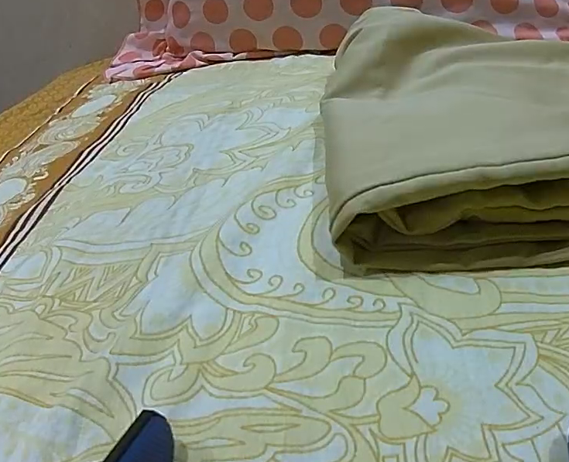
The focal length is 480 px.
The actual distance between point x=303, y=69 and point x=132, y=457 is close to 333 millimetres.
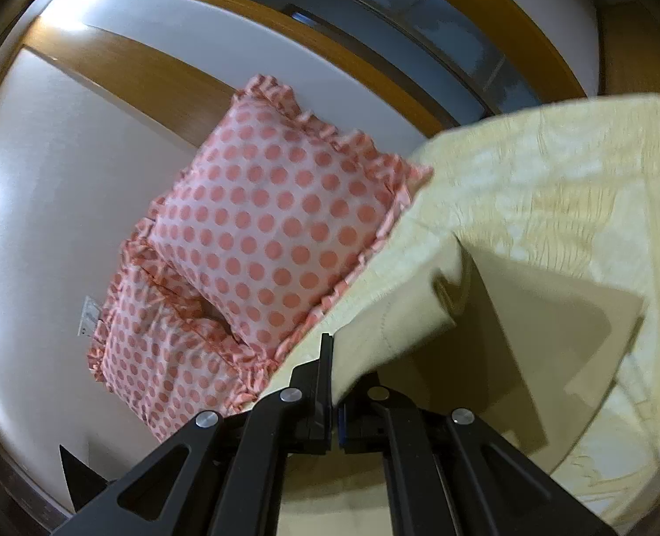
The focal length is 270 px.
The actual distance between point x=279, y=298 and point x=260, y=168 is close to 204 millimetres.
